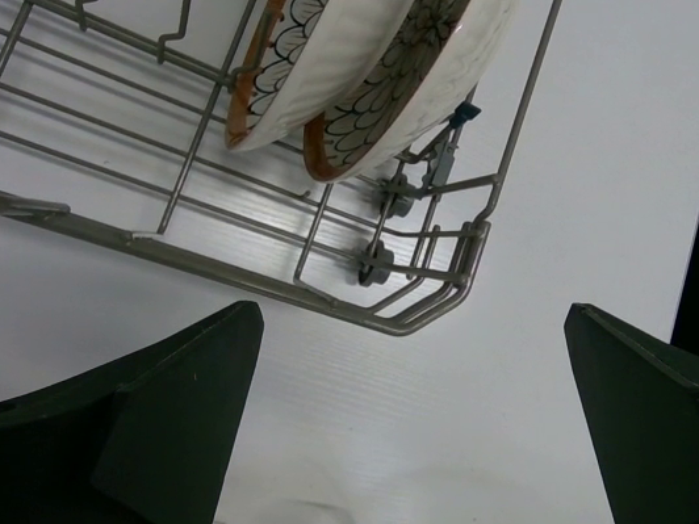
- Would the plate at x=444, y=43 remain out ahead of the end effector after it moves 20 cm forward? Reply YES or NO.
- NO.
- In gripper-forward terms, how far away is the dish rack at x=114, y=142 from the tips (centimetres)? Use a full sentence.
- The forward distance from the fingertips along the tool axis to the dish rack is 18.5 cm.
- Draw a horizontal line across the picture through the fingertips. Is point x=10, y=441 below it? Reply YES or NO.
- YES.
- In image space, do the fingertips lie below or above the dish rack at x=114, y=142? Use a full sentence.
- The fingertips appear below the dish rack at x=114, y=142 in the image.
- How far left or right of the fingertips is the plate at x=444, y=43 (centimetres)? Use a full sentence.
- The side-to-side move that centers the gripper on the plate at x=444, y=43 is 1.3 cm right.
